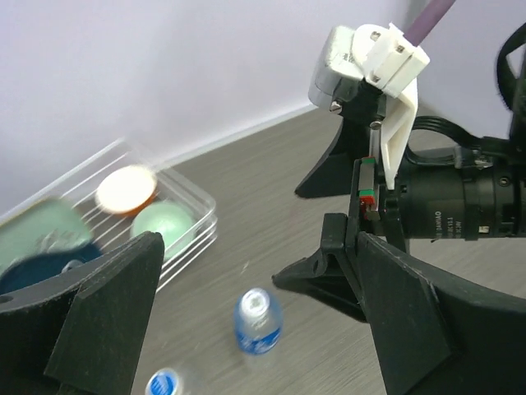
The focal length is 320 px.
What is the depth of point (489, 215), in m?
0.183
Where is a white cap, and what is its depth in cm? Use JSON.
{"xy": [255, 304], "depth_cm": 36.2}
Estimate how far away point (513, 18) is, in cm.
67.5
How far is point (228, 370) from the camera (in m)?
0.509
